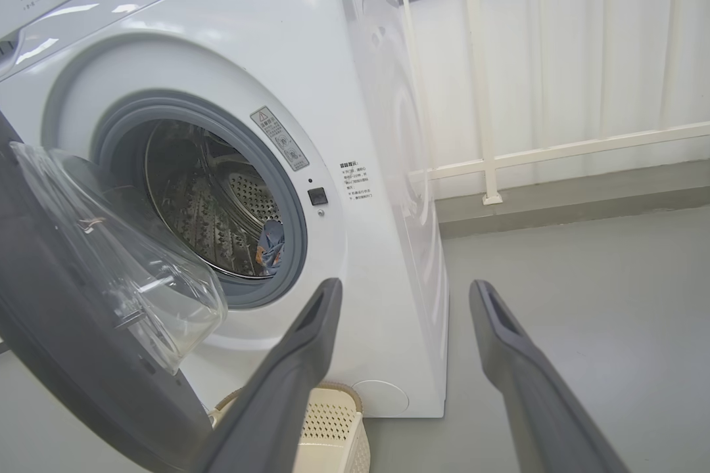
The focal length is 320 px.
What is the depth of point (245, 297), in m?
0.517
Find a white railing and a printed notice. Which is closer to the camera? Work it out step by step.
White railing: at (491, 163), depth ≈ 109.7 cm
Printed notice: at (263, 117), depth ≈ 37.1 cm
Comparison: 37.1 < 109.7
Closer to the camera: printed notice
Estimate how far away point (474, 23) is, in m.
0.923
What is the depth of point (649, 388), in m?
0.518
